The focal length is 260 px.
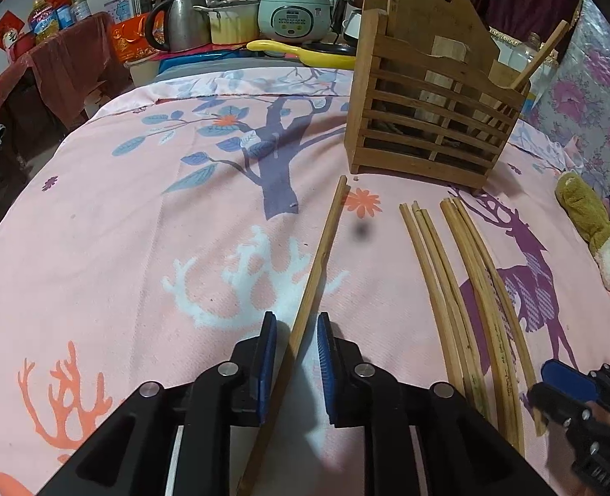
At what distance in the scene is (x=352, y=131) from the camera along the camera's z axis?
8.16 inches

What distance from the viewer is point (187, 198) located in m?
0.170

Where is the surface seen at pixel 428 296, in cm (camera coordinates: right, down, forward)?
(7.5, 2.9, 14.2)

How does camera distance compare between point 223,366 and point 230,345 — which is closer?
point 223,366

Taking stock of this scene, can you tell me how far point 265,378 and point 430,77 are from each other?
0.680 ft

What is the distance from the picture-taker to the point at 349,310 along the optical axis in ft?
0.437

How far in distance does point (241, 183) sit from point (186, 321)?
4.25 inches

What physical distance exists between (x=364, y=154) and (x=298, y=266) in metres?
0.114

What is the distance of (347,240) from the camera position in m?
0.161

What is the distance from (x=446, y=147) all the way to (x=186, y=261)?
21.6 cm

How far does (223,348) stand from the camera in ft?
0.374

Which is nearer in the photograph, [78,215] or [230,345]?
[230,345]

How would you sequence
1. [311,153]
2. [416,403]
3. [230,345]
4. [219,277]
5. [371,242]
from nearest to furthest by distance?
[416,403], [230,345], [219,277], [371,242], [311,153]

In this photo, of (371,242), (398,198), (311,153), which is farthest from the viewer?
(311,153)

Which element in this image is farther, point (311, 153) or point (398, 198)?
point (311, 153)

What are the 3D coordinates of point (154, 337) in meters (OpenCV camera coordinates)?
(-0.077, 0.045, 0.111)

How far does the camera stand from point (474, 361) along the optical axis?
0.377 ft

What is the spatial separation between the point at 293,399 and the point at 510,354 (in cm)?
13.9

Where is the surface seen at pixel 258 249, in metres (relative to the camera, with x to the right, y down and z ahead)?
(-0.027, 0.001, 0.150)

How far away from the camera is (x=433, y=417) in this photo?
0.187 feet

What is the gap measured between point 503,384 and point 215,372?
158mm

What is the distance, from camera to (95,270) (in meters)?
0.128

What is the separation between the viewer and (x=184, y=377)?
0.102m
